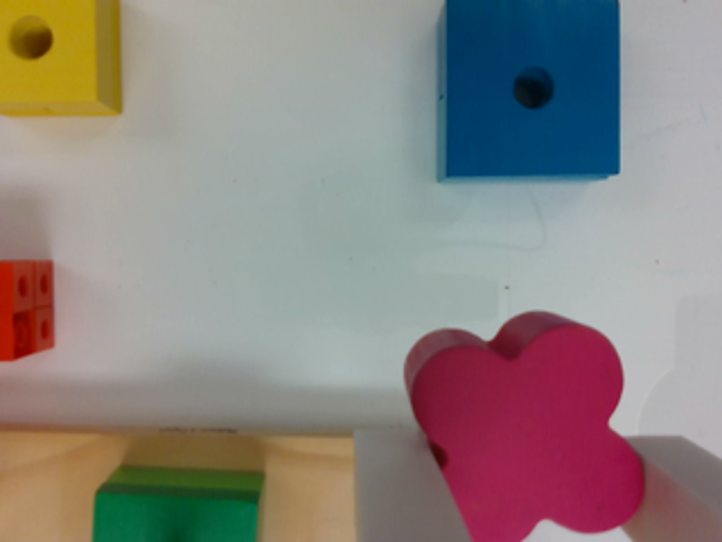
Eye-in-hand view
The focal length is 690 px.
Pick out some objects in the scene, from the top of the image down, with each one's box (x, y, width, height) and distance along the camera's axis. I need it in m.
1. blue block: [440, 0, 180, 181]; 0.290 m
2. yellow block: [0, 0, 122, 115]; 0.270 m
3. red block: [0, 262, 54, 99]; 0.276 m
4. green block: [93, 467, 171, 75]; 0.256 m

